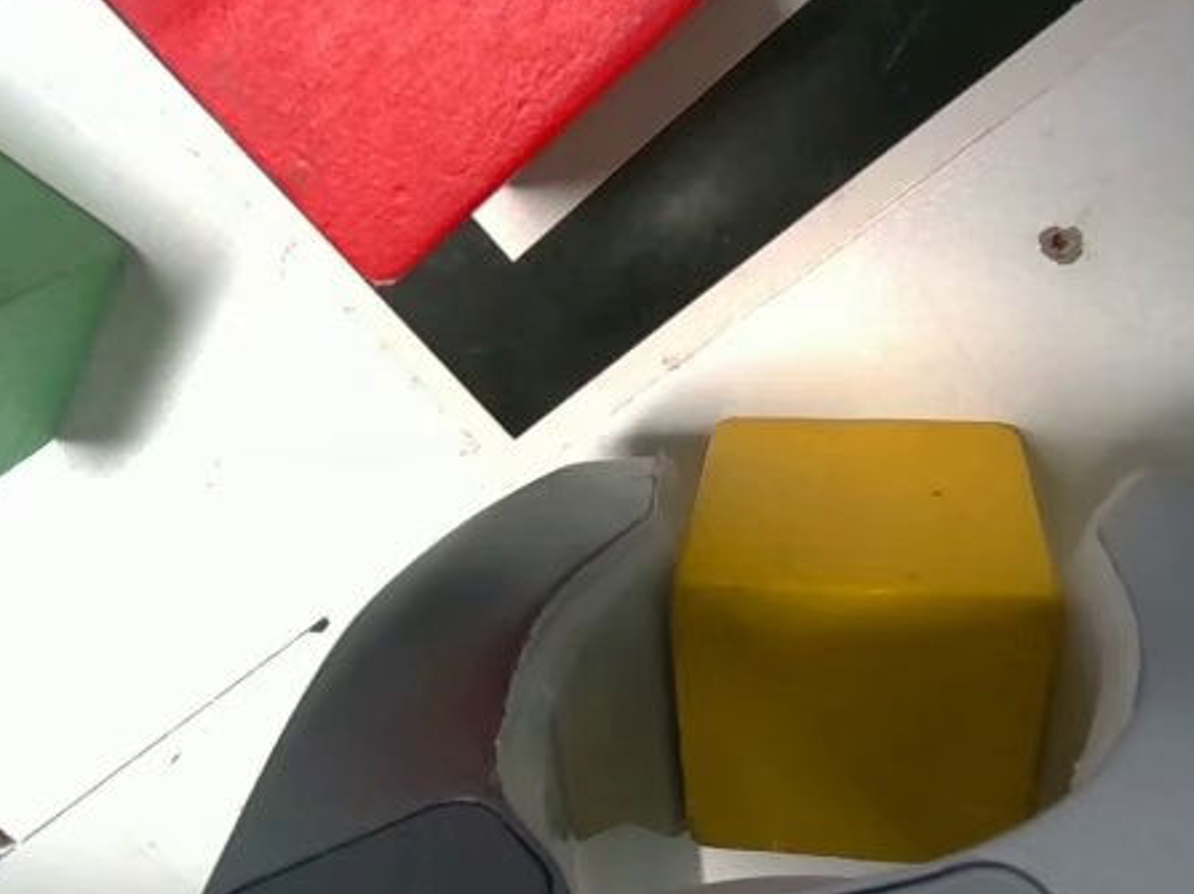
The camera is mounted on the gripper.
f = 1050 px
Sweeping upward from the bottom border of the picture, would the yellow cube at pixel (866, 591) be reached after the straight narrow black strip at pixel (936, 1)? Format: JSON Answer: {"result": "no"}
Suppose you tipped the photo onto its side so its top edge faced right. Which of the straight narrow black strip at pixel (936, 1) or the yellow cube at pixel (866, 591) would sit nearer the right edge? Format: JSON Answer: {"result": "the straight narrow black strip"}
